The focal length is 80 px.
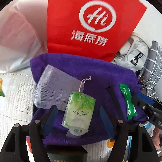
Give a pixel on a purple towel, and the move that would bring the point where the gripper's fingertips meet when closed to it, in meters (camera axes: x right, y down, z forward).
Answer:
(92, 69), offset (0.039, -0.078, 0.101)

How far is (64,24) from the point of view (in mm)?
139

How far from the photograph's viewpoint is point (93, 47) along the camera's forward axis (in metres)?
0.204

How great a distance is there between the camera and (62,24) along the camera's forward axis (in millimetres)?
137

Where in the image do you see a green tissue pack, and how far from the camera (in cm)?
(80,109), 13.8 cm

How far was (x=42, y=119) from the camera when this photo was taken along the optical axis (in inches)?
2.80

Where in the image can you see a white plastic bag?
(11, 41)

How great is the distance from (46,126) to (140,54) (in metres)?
0.350

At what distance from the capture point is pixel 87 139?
0.375 ft

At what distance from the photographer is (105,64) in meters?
0.230

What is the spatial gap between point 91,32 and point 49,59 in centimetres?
12.5

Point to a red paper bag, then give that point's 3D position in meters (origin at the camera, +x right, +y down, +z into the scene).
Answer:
[92, 28], at (0.028, -0.126, 0.152)

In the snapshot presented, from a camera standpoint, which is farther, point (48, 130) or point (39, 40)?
point (39, 40)

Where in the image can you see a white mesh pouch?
(55, 87)

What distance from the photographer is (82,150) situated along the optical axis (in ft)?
0.302

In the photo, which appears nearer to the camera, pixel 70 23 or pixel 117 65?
pixel 70 23

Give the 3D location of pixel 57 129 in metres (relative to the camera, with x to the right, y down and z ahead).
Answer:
(-0.048, 0.100, 0.132)

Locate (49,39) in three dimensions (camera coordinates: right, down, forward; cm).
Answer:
(-8.5, -11.4, 17.3)

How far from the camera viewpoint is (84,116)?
13.7cm

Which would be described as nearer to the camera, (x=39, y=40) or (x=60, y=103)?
(x=60, y=103)

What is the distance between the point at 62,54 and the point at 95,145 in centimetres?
25.2

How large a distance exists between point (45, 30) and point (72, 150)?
28.0 cm
